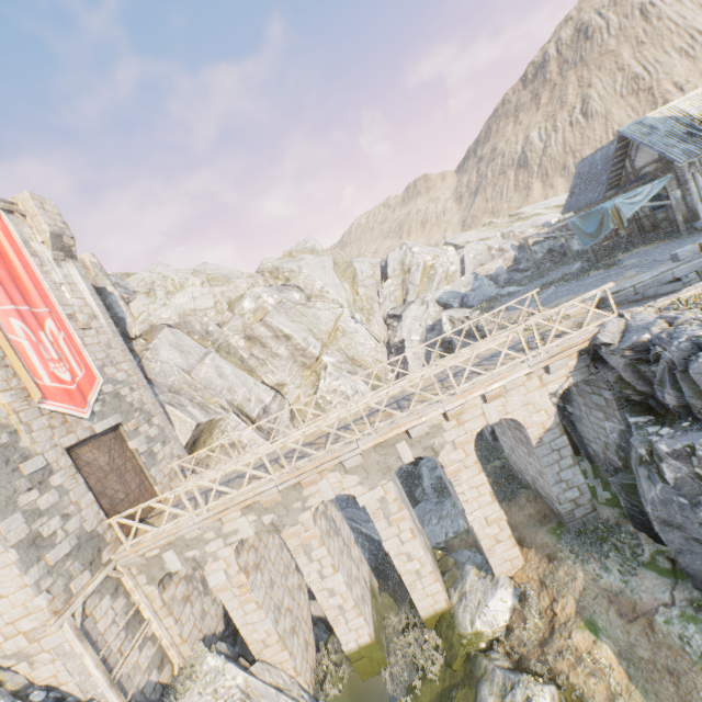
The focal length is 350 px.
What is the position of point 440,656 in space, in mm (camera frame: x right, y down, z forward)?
(2891, 9879, 11352)

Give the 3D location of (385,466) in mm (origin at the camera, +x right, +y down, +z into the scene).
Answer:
(1160, 3887, 11789)

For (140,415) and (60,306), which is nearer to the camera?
(60,306)

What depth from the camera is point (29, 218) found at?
1521 centimetres

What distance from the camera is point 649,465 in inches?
375

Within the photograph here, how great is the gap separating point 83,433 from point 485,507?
581 inches

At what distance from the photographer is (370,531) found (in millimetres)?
18609

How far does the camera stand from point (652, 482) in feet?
30.5

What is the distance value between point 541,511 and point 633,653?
488 centimetres

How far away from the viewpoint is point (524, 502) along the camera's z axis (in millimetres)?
14375

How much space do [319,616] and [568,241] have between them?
29712 millimetres

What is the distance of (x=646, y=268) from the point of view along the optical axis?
15.7 meters

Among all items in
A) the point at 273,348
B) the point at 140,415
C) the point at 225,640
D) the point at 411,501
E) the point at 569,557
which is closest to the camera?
the point at 569,557

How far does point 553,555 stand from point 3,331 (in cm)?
1991

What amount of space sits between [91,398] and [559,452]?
17.6 m

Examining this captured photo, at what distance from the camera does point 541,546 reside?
1233 centimetres

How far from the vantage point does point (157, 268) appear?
30578 millimetres

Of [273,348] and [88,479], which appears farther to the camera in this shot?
[273,348]

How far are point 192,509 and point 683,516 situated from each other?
13.9 m

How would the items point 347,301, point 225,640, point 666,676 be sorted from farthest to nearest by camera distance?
point 347,301
point 225,640
point 666,676

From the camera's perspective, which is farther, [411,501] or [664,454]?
[411,501]

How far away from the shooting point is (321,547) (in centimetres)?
1210

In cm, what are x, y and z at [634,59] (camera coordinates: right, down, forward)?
(5417, -5564, 6706)
